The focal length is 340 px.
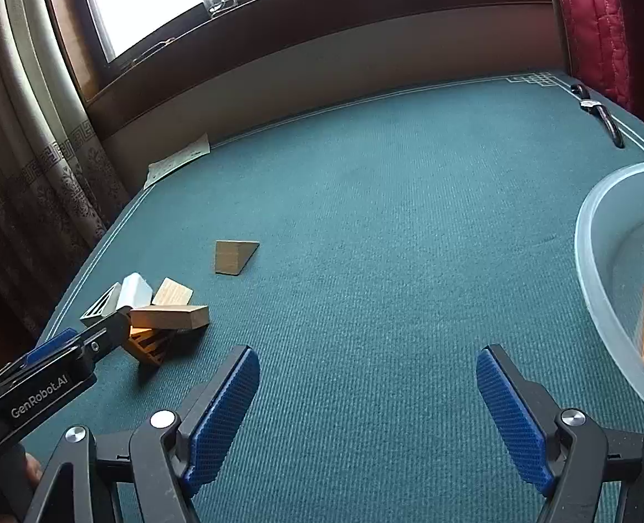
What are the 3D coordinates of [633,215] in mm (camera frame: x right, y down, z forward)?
(214, -32, 161)

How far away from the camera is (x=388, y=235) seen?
0.248 meters

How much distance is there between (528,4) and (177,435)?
700 mm

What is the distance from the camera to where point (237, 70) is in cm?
56.6

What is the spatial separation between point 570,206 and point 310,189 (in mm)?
240

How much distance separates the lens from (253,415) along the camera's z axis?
0.178m

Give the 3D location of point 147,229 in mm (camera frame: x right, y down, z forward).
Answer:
(-244, -42, 427)

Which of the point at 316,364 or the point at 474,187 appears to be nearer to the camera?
the point at 316,364

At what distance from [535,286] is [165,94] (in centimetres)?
74.2

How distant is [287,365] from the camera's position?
196mm

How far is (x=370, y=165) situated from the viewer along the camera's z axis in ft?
1.101

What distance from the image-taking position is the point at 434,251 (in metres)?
0.221

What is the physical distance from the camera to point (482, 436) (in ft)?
0.414

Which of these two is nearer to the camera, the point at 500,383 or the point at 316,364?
the point at 500,383

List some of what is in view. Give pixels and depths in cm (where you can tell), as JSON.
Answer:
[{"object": "wristwatch", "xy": [598, 113]}, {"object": "clear bowl", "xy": [618, 221]}, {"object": "green table cloth", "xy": [396, 210], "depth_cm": 26.7}]

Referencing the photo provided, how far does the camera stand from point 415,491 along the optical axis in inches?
4.75

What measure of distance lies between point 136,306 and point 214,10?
1.902ft

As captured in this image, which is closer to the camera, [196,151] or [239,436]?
[239,436]
